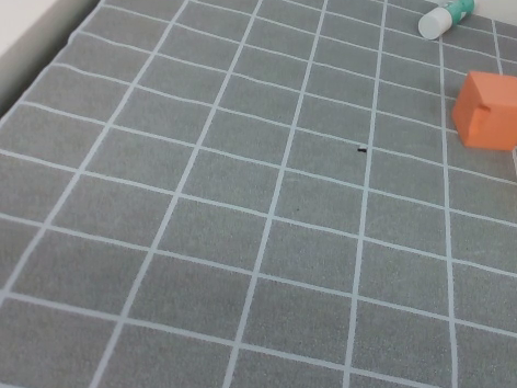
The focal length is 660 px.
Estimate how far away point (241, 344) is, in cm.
29.3
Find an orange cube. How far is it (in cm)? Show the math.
Pixel: (493, 112)
Edge pixels: (488, 148), (497, 75)
Size in pixels = sqrt((497 - 488)^2 + (148 - 75)^2) = 74 px
Physical size: about 5.0 cm
Distance from the camera = focal length * physical size / size in pixels = 660 * 5.0 / 74 = 44.6 cm
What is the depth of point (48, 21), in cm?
44.3
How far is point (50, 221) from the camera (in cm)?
32.0
